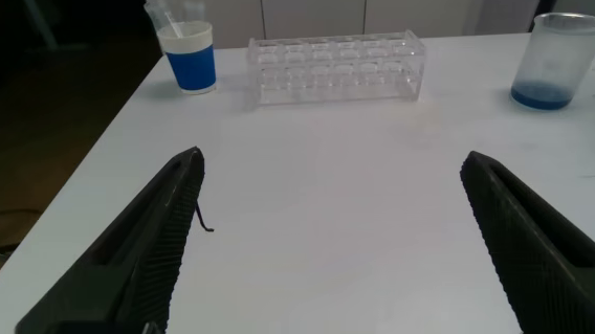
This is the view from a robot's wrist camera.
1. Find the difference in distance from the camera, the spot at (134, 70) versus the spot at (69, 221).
My estimate is 2129 mm.
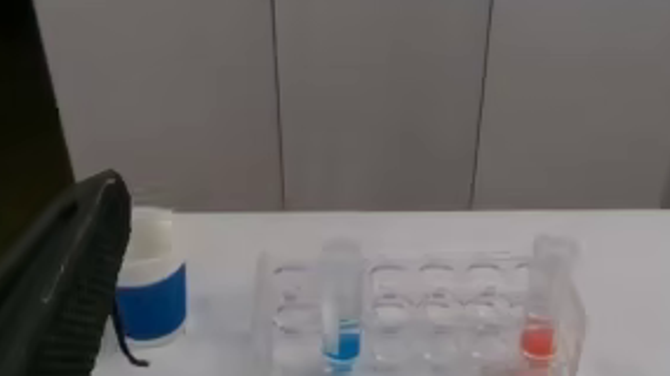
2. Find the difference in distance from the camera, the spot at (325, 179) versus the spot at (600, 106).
My estimate is 263 mm.
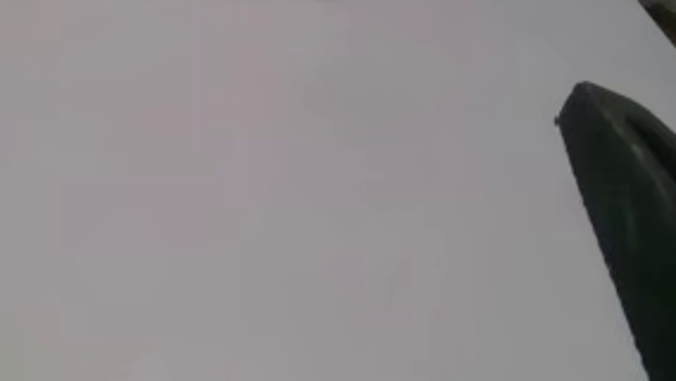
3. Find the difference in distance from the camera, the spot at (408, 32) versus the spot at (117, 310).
My estimate is 168 mm.
